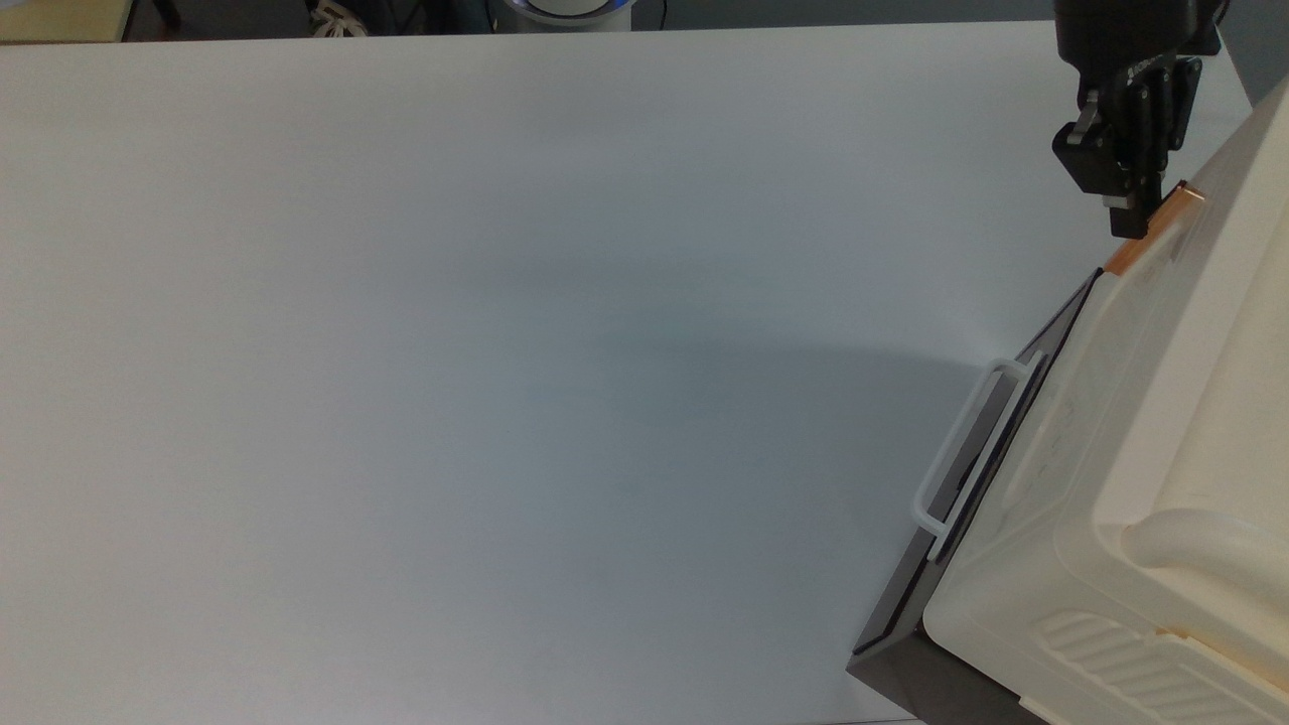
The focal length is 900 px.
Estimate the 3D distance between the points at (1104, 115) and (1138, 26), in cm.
5.3
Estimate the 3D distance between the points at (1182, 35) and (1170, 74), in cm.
3.9
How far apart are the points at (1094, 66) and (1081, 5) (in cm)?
3.6
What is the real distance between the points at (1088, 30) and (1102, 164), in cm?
7.9
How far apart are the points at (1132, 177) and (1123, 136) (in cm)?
2.8
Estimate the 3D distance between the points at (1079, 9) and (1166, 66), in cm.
7.6
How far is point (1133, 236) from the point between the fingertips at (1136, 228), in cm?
1.5
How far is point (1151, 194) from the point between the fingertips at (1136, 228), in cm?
2.4
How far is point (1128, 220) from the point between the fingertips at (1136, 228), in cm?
2.8
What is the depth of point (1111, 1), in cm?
50.6
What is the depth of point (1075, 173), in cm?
56.8
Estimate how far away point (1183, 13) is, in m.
0.509
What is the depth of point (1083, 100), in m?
0.546
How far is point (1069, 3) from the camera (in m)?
0.525
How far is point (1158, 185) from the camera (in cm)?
59.1
